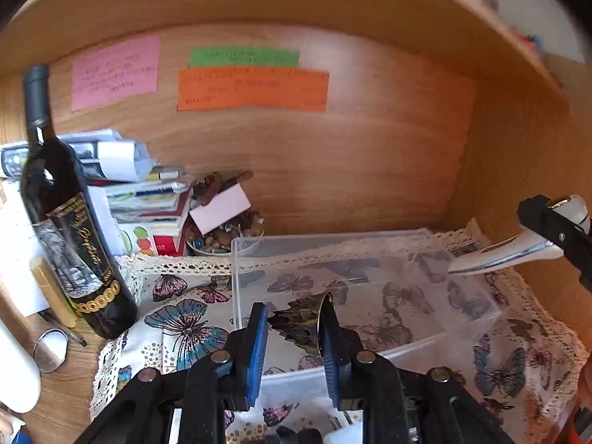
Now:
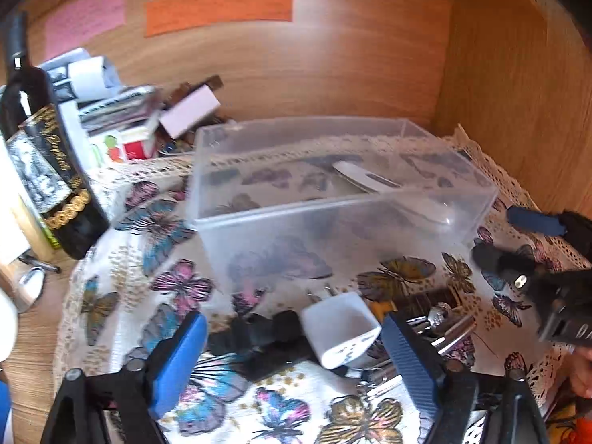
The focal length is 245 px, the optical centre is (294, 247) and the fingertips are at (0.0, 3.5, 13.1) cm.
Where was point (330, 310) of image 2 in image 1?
[346, 435]
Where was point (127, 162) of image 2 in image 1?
[157, 256]
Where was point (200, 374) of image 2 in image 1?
out of view
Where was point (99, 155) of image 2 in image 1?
[129, 242]
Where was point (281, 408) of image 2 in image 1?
out of view
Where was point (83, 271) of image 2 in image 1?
[115, 357]
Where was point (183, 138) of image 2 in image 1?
[212, 235]
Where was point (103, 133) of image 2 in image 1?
[133, 224]
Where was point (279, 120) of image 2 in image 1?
[309, 236]
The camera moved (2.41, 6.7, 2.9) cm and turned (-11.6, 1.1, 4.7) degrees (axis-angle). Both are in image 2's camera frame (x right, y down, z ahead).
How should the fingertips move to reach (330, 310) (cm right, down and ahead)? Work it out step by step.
In image 1: (346, 435)
Lens distortion: too large to triangulate
Estimated depth ~ 12.8 cm
Right of the camera ~ 2.0 cm
Down from the camera ~ 3.4 cm
Offset = (right, down, depth) - fingertips = (2.0, 3.4, 12.8) - (0.0, 3.5, 13.1) = (2.0, -0.1, -0.3) cm
Between the fingers? yes
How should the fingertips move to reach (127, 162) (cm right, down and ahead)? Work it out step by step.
In image 1: (157, 256)
Lens distortion: too large to triangulate
Estimated depth ~ 21.9 cm
Right of the camera ~ -18.9 cm
Down from the camera ~ -9.7 cm
Offset = (right, down, depth) - fingertips = (-18.9, -9.7, 21.9) - (0.0, 3.5, 13.1) = (-18.9, -13.2, 8.8) cm
Between the fingers? no
